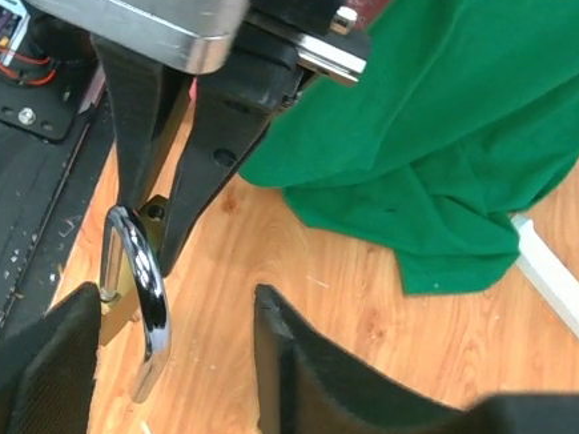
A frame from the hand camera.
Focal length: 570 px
Seen from the camera, the spot at x=483, y=408 lies at a depth of 3.6 centimetres.
The spot at x=41, y=159 appears at a camera distance of 46.2 centimetres.
Measured from the camera, the spot at x=179, y=354 is 45.4 centimetres away.
